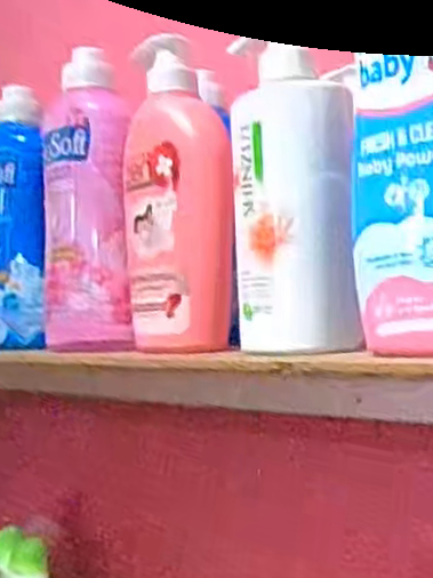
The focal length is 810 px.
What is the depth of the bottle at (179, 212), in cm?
55.3
